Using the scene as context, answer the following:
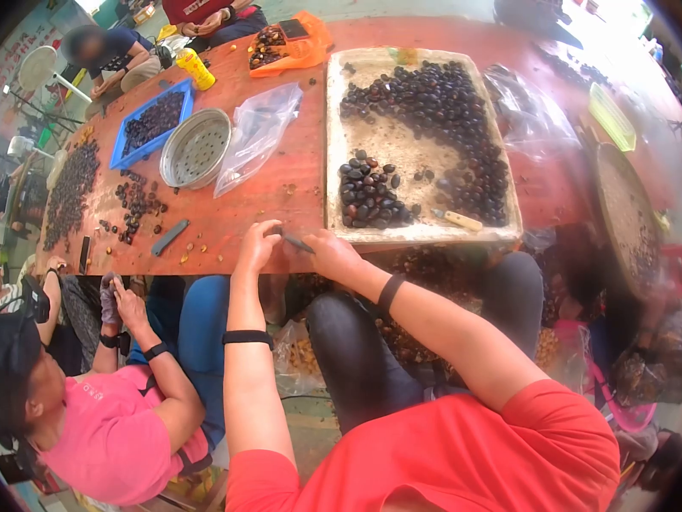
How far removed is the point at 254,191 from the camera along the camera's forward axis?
589 mm

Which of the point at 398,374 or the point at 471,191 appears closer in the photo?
the point at 398,374

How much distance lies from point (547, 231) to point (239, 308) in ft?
3.495

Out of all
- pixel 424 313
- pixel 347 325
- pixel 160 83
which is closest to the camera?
pixel 424 313

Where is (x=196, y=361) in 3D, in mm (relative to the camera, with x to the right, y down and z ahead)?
(-316, 230, 478)

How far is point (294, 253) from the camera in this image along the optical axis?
55.2 centimetres

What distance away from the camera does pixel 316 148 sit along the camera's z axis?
0.581m

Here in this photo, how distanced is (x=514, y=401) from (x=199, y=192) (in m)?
0.754

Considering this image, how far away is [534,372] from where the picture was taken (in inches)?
8.65

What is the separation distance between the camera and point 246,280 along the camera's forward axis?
1.443 ft

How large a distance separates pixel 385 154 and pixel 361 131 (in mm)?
87

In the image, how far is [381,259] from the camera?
3.098 feet

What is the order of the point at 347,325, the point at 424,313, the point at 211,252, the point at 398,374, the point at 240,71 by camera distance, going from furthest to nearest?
1. the point at 240,71
2. the point at 211,252
3. the point at 398,374
4. the point at 347,325
5. the point at 424,313

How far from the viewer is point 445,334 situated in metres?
0.326

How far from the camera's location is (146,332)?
18.66 inches

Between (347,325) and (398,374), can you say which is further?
(398,374)

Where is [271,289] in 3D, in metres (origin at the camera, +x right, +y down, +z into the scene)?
(-0.242, 0.116, 0.887)

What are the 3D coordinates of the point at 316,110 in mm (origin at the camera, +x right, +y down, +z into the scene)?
(-61, -375, 599)

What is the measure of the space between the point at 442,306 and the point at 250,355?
0.958 feet

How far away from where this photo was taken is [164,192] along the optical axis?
62.6cm

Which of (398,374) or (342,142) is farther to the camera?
(342,142)

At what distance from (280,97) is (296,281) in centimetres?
61.2

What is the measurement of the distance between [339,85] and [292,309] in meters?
0.763
